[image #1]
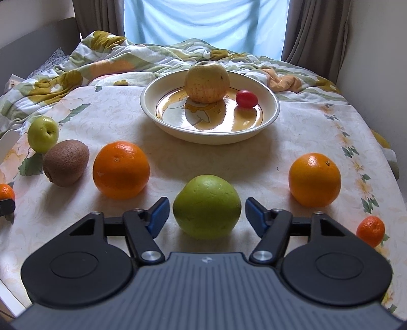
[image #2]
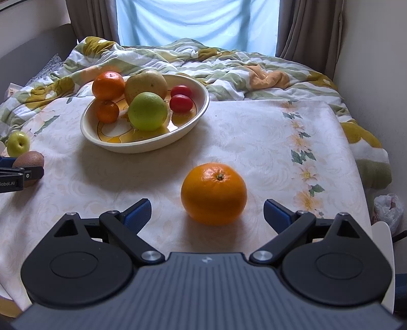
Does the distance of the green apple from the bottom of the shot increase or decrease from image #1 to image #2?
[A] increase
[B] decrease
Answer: A
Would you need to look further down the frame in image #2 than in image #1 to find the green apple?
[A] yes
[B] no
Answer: B
